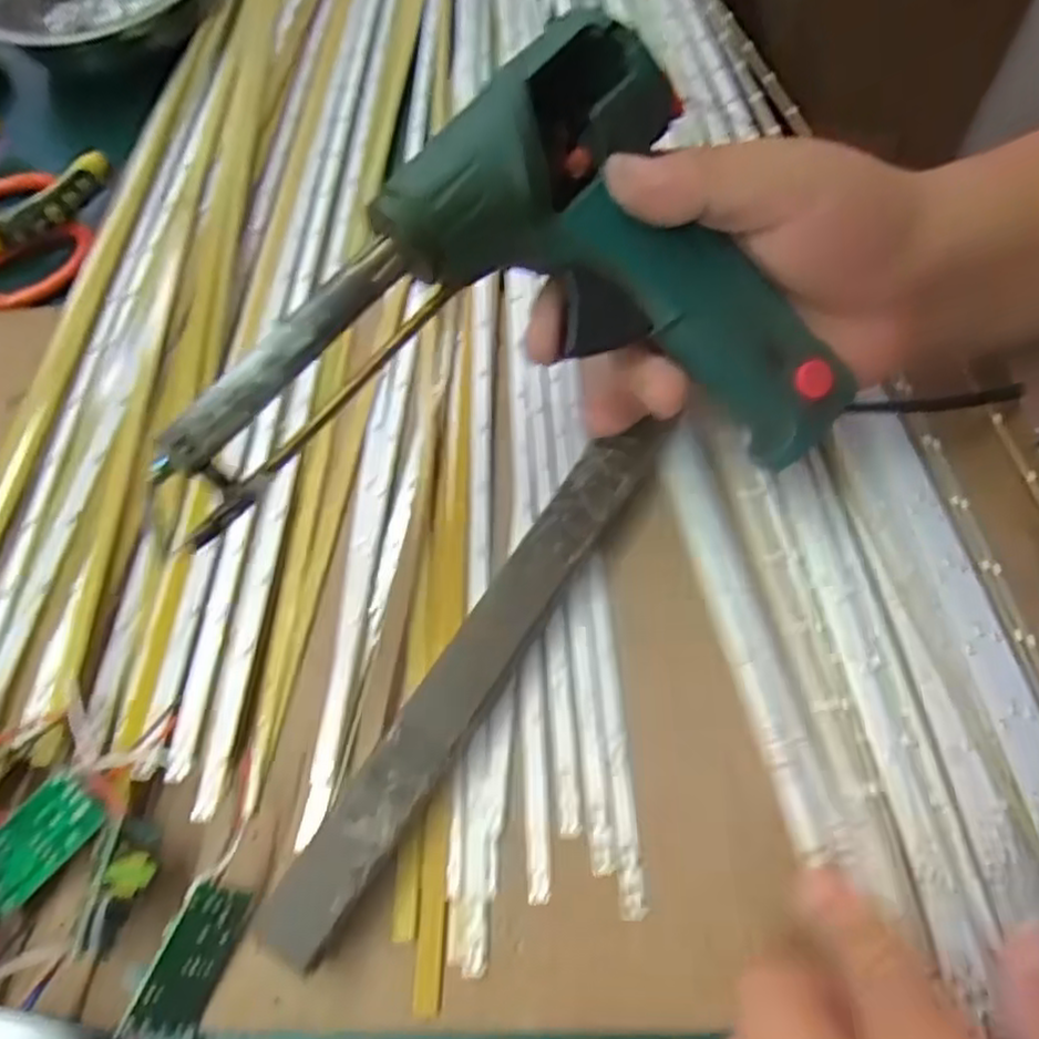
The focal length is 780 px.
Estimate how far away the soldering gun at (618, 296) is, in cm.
22.6
